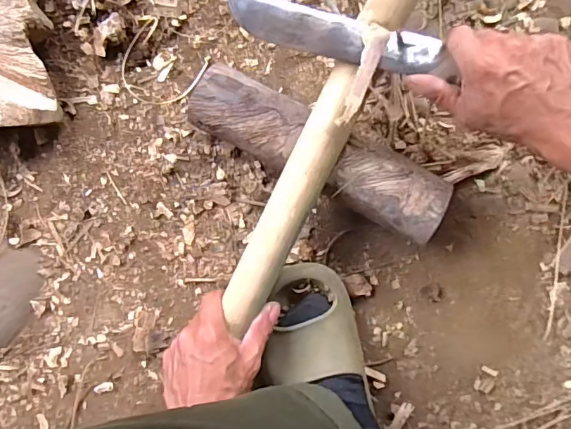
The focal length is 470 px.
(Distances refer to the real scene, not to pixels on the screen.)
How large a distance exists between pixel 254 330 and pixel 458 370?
0.238 meters

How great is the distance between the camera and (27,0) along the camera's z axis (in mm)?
459

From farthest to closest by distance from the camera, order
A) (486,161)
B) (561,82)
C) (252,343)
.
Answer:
1. (486,161)
2. (252,343)
3. (561,82)

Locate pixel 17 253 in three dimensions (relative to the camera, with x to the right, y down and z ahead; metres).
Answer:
(-0.316, 0.046, 0.522)

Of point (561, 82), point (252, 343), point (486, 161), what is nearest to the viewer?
point (561, 82)

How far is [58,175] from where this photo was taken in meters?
0.527

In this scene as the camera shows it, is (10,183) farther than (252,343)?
Yes

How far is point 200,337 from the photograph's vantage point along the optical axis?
0.438m

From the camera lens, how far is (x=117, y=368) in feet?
1.778

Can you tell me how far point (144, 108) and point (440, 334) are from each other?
412 millimetres

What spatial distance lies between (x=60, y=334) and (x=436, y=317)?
0.427 metres

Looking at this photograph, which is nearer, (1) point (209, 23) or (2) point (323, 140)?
(2) point (323, 140)

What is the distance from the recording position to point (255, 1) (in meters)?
0.407

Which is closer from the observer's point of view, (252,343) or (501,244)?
(252,343)

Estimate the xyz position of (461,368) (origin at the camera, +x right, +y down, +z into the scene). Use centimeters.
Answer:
(18.5, 16.1, 55.1)

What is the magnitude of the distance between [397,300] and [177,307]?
246mm

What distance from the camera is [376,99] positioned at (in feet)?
1.636

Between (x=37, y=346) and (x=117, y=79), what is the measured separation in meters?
0.329

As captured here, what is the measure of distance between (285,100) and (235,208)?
0.135 m

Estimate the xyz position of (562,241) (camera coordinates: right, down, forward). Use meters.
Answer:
(0.283, 0.025, 0.532)

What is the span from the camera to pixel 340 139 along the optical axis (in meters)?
0.444

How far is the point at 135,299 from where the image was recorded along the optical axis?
54.3 centimetres

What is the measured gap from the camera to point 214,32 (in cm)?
51.0
